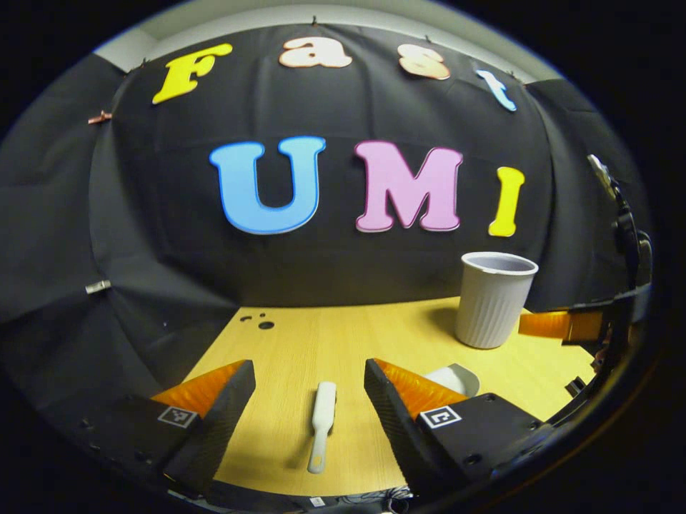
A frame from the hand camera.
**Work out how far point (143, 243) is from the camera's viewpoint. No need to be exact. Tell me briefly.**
The depth of point (143, 243) is 0.53 m.

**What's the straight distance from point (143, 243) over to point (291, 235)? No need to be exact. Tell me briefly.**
Between point (143, 243) and point (291, 235), the distance is 0.51 m.

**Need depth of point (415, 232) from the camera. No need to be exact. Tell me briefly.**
The distance from the camera to point (415, 232) is 0.65 m.

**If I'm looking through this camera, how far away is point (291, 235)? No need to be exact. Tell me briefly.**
The distance between the lens and point (291, 235) is 0.63 m.

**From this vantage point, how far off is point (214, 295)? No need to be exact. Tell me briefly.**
Point (214, 295) appears at a camera distance of 0.68 m.

